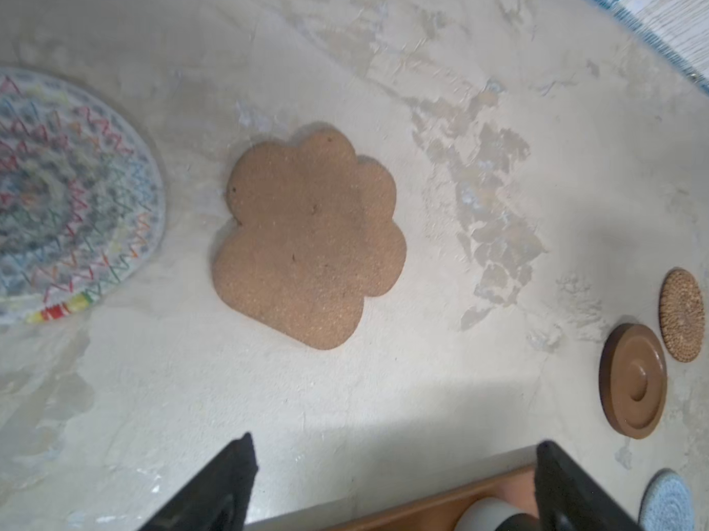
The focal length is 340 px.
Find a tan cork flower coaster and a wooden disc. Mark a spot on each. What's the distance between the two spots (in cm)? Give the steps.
Tan cork flower coaster: at (311, 252), depth ≈ 20.9 cm
Wooden disc: at (681, 299), depth ≈ 42.5 cm
Difference across the image ≈ 40.9 cm
Depth difference = 42.5 - 20.9 = 21.6 cm
Straight-line distance = √(difference across the image² + depth difference²) = √(40.9² + 21.6²) = 46.3 cm
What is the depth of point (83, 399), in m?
0.159
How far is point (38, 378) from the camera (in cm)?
15.3
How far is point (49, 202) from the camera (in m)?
0.154
